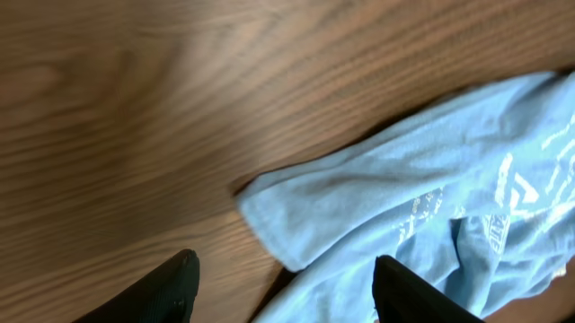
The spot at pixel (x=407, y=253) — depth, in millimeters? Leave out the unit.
278

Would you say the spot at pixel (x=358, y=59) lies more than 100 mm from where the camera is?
yes

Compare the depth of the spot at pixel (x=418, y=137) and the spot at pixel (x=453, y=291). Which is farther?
spot at pixel (x=453, y=291)

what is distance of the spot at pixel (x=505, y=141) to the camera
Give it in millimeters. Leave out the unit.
248

